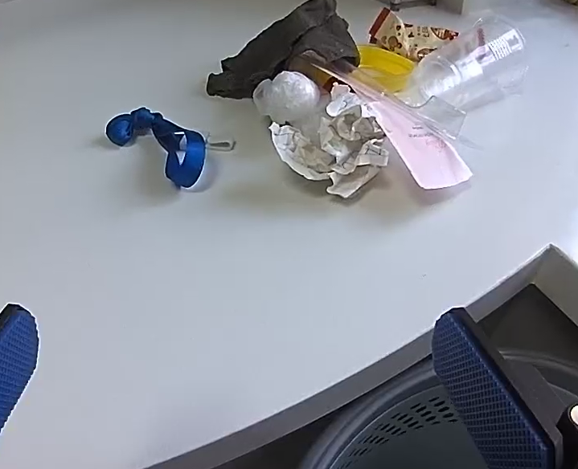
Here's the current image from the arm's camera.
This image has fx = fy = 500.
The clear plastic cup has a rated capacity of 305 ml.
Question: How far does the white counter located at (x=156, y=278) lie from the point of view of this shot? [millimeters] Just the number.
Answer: 261

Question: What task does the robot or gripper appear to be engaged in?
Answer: Clearing rubbish from a table

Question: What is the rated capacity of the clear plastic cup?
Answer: The rated capacity of the clear plastic cup is 305 ml.

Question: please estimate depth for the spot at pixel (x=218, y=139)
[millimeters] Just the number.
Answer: 355

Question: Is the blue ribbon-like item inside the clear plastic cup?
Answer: No, the blue ribbon-like item is lying on the white surface.

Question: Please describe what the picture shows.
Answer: The picture shows a white surface bearing a pile of assorted items, including crumpled paper, a dark cloth-like piece, a pink slip and a clear plastic cup, with a blue ribbon-like item lying apart and a grey bin-like container below the edge.

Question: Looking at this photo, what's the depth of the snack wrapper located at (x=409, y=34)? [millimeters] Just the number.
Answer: 464

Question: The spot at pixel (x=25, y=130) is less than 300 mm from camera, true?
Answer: Nope.

